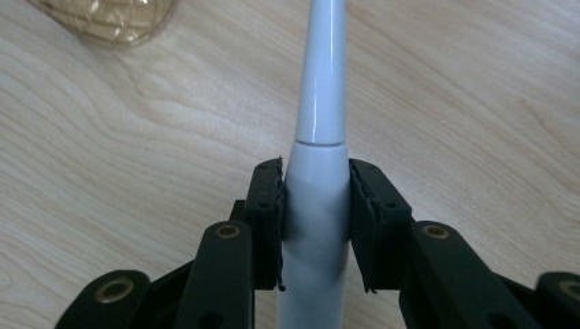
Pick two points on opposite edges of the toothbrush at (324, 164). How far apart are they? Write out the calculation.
Physical span ~ 1.8 cm
Edges: (288, 162), (348, 166)
Apparent span = sqrt((348 - 288)**2 + (166 - 162)**2) = 60 px
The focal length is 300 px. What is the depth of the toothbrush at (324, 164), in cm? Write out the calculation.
Distance from the camera = focal length * physical span / apparent span = 300 * 1.8 / 60 = 9.0 cm
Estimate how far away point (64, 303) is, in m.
0.152
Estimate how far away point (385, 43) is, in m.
0.173
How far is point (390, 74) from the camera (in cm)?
17.1
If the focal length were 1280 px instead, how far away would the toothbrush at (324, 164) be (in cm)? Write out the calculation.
Distance from the camera = focal length * physical span / apparent span = 1280 * 1.8 / 60 = 38.4 cm
